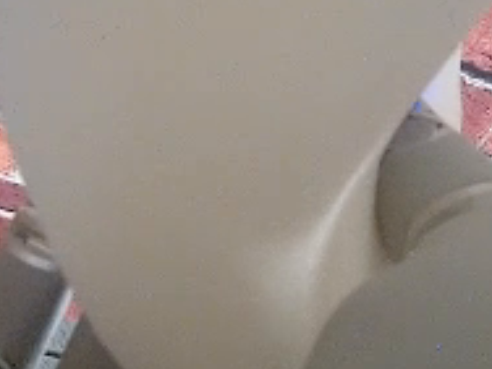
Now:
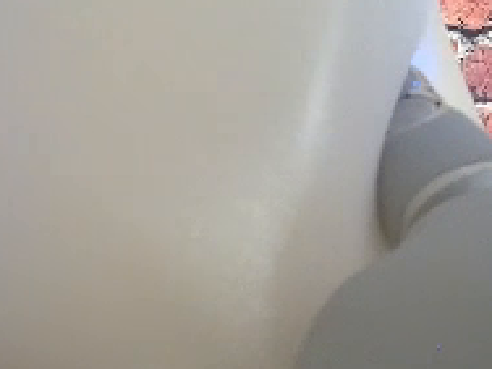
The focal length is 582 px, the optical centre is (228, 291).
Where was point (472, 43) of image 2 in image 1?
out of view
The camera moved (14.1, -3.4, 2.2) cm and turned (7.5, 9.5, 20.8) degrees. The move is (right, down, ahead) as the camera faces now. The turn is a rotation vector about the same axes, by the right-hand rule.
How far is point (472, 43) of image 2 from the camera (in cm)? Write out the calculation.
In image 1: out of view, so can't triangulate
Depth ≈ 66.5 cm
